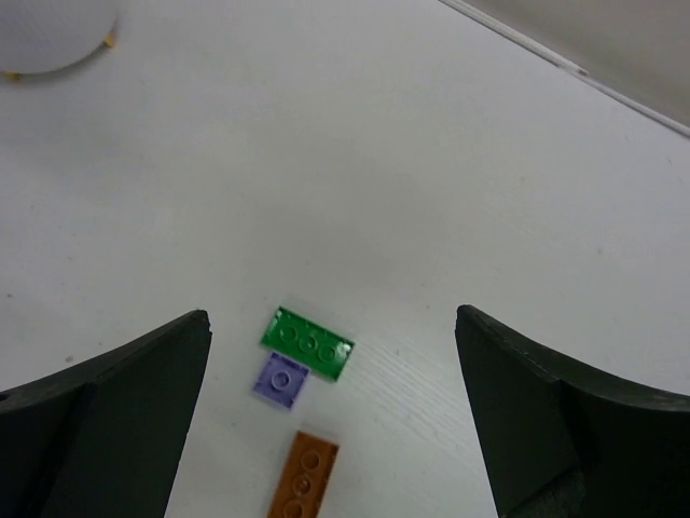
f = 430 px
> Check whether the green lego at (x=295, y=337) measures more than 1 centimetre from side to side. Answer yes or no.
yes
> Grasp planning: width of the greyish-purple lego at (x=281, y=380)?
Somewhere near 3.1 centimetres.
> Whats the length of the green lego at (x=295, y=337)
Roughly 6.2 centimetres.
> Can you estimate how far the green lego at (x=295, y=337) is from the greyish-purple lego at (x=281, y=380)?
Around 3.3 centimetres.
> Estimate the distance between the camera and the greyish-purple lego at (x=281, y=380).
I'd estimate 30.2 centimetres.
